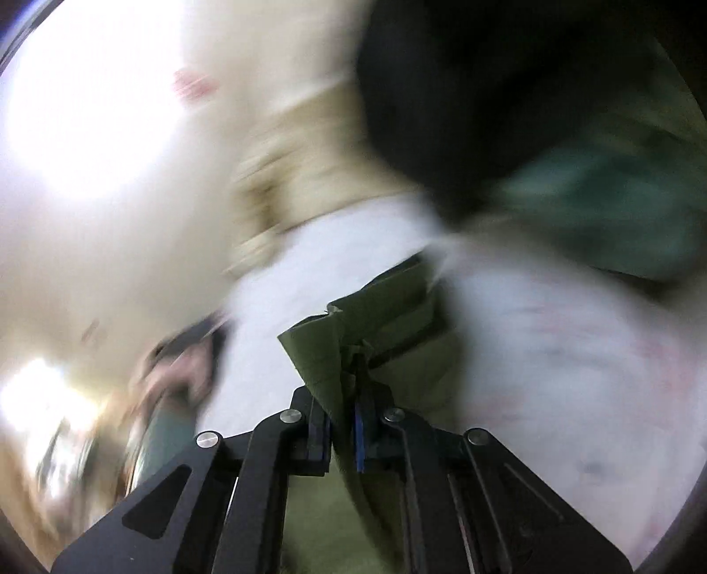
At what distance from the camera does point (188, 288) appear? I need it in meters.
1.518 meters

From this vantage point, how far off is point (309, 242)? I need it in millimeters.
616 millimeters

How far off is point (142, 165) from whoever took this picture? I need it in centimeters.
121.8 centimeters

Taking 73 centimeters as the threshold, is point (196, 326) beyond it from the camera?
Yes

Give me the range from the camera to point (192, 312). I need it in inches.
61.2 inches

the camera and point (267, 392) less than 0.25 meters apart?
No

